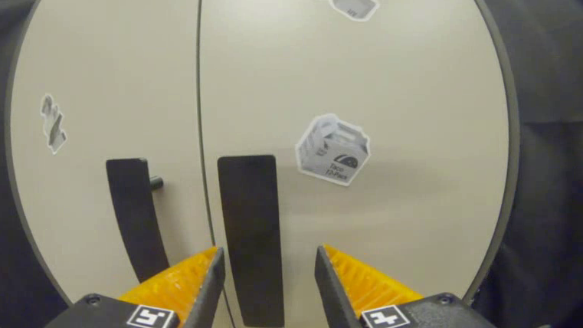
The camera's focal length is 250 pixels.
[INFO] range offset the spot at pixel (109,124) behind the spot at pixel (150,288): 5.9 cm.
[INFO] the spot at pixel (173,57) depth estimate: 14.3 cm.
[INFO] nearest pick (the spot at pixel (437,27), the spot at pixel (381,302)): The spot at pixel (381,302).
[INFO] measured distance the spot at pixel (381,302) to the spot at pixel (150,288): 10.1 cm.
